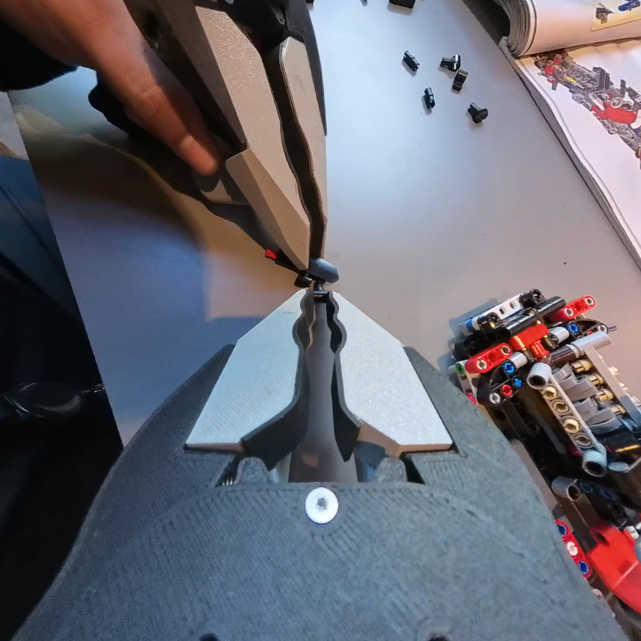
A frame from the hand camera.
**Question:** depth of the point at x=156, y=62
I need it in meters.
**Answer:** Approximately 0.101 m.

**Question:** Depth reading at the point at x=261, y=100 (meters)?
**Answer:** 0.108 m or so.

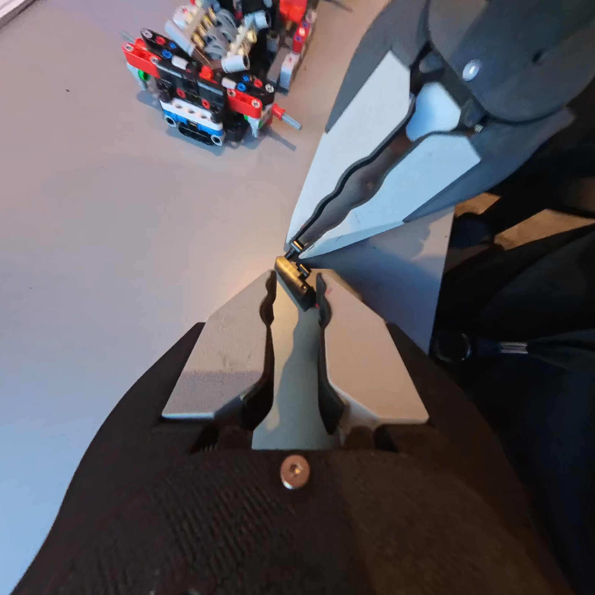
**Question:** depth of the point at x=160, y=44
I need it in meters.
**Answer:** Approximately 0.154 m.

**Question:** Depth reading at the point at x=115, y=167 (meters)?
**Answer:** 0.162 m or so.

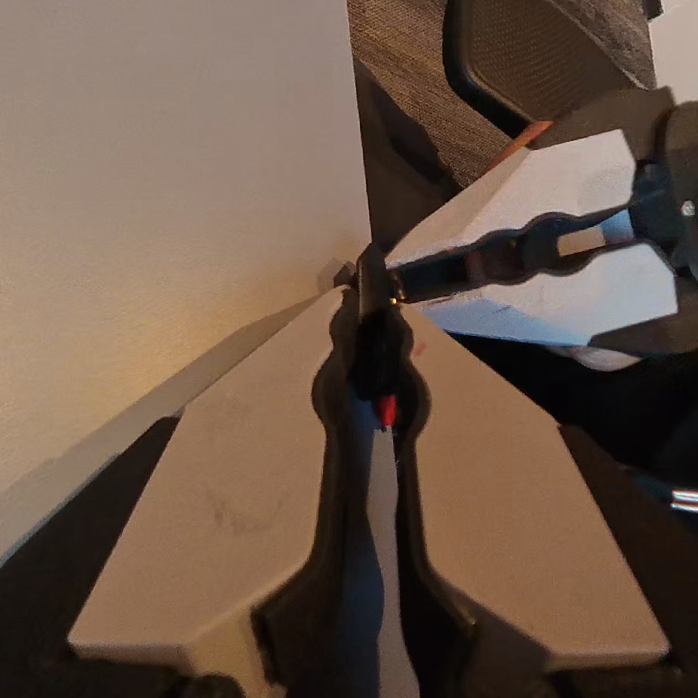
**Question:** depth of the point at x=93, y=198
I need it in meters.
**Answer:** Approximately 0.121 m.

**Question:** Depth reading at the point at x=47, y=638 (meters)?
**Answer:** 0.066 m or so.

